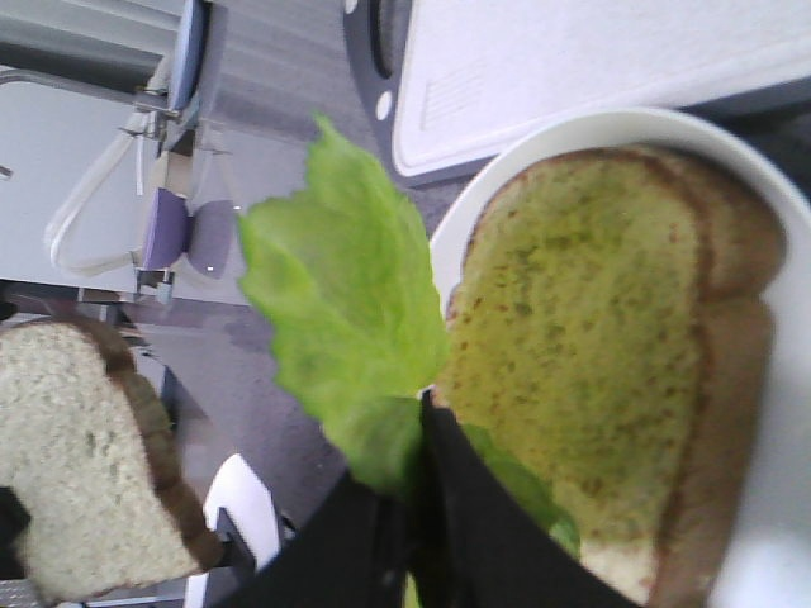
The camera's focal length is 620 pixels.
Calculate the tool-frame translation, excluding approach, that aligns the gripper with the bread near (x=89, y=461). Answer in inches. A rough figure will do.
left 6 in; down 4 in
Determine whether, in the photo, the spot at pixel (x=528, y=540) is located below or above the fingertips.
below
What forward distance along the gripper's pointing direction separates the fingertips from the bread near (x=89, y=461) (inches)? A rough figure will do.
6 in
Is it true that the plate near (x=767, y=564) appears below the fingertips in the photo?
yes
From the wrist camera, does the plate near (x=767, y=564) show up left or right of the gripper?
right
